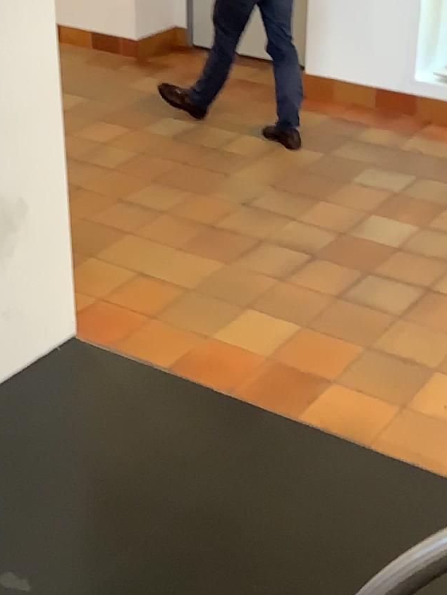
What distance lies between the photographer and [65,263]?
12.8 feet

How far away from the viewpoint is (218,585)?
2.93m

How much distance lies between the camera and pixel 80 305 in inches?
164

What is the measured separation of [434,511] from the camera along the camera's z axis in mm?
3202

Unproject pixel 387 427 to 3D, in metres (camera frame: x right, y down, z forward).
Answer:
(0.51, 0.40, 3.53)

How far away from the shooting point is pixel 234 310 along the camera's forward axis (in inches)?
163

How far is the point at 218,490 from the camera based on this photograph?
3253 mm

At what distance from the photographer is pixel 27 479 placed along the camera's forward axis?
3.29 meters

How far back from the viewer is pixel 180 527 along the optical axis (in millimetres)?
3116

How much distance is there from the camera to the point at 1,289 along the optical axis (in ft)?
11.8
